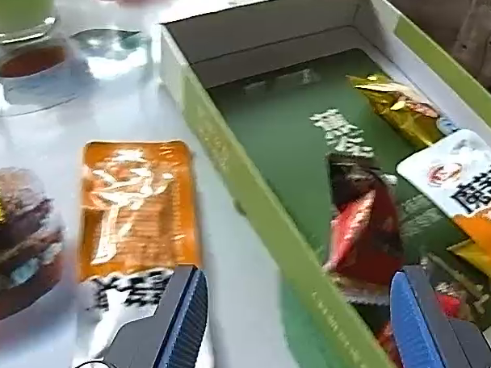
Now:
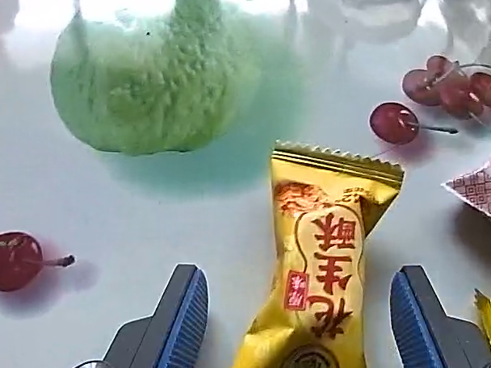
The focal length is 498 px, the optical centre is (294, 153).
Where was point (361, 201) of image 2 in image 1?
out of view
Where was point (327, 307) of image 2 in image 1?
out of view
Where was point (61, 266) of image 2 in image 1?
out of view
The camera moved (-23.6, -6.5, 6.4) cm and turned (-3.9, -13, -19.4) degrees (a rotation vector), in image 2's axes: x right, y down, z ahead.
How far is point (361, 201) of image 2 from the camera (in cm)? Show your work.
Same point in image 1: out of view, so can't triangulate
Estimated depth ≈ 13.2 cm
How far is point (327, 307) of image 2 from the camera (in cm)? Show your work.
Same point in image 1: out of view, so can't triangulate
Estimated depth ≈ 11.2 cm
